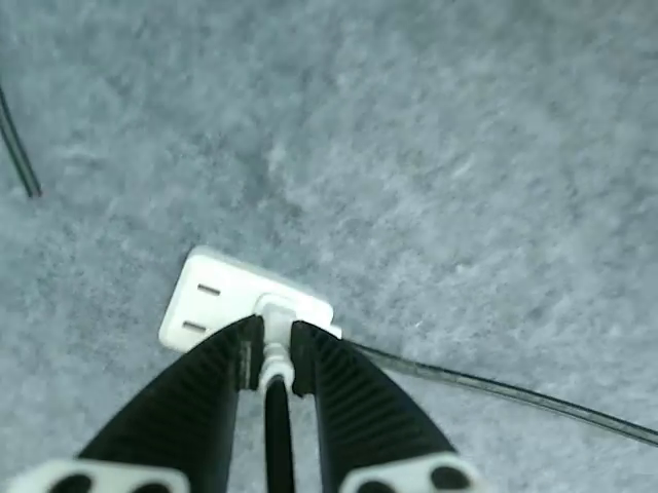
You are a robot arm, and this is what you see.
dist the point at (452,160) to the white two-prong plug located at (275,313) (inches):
3.0
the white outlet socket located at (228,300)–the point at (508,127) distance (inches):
4.4
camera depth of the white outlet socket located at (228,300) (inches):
6.6
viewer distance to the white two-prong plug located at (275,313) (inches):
5.6
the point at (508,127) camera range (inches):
5.9
